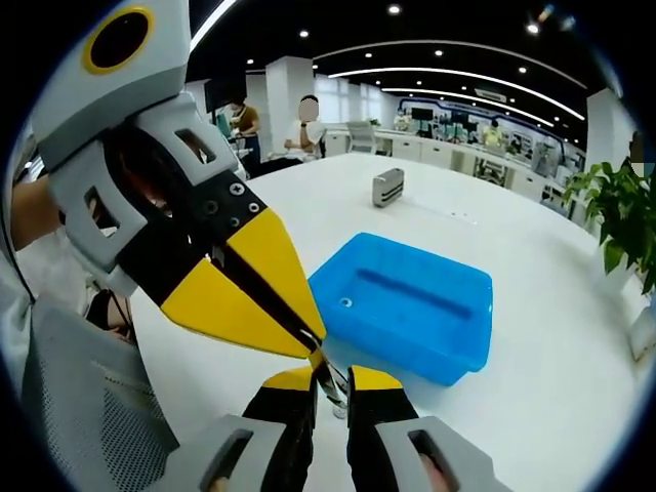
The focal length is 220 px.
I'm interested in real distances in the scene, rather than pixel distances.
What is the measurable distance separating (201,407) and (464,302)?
0.984ft

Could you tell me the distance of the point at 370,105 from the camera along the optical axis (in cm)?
469.4

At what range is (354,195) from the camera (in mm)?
521

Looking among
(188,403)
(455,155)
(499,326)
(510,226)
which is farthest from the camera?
(455,155)

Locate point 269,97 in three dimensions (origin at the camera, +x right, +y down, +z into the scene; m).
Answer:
(-1.145, -2.974, 3.025)

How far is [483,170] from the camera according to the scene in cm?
340.9

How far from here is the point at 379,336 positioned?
0.161m

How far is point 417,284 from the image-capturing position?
0.820ft

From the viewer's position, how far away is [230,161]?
67 millimetres

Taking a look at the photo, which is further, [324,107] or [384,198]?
[324,107]

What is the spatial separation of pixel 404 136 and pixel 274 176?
2191 mm

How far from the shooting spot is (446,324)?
0.204 meters

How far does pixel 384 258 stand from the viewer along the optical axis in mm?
270

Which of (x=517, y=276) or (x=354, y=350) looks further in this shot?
(x=517, y=276)

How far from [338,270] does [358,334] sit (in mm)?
82

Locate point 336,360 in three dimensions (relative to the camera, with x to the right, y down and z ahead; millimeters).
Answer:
(5, 93, 185)

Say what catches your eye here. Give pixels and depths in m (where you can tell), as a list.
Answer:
- blue container (450, 333): 0.194 m
- tweezers (328, 374): 0.084 m
- table (554, 394)

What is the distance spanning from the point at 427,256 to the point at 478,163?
464.1cm
